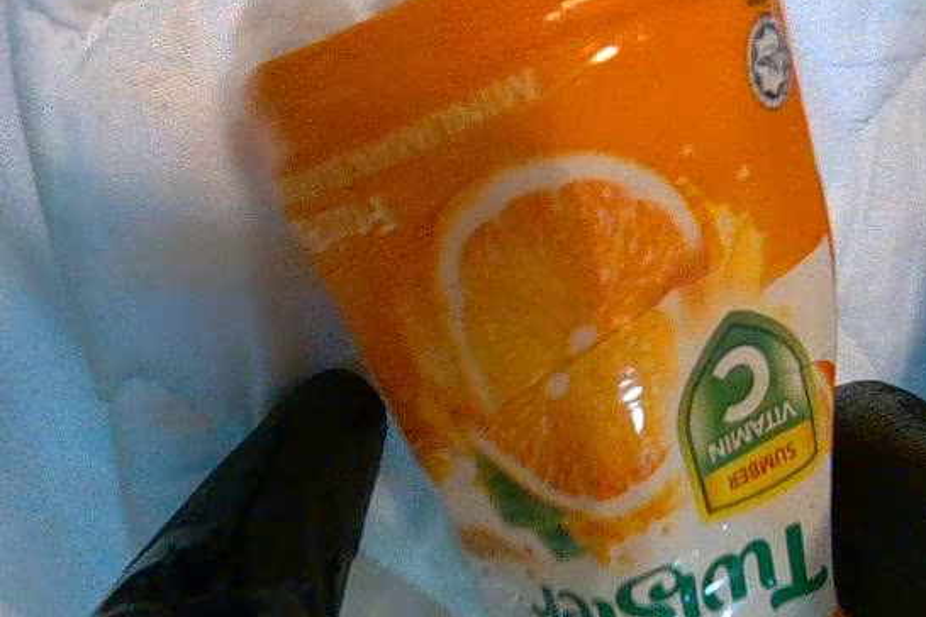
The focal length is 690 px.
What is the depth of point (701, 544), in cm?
7.1
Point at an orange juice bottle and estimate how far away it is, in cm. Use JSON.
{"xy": [552, 190], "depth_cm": 6.1}
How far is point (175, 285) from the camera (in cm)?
8.5
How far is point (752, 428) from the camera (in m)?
0.07
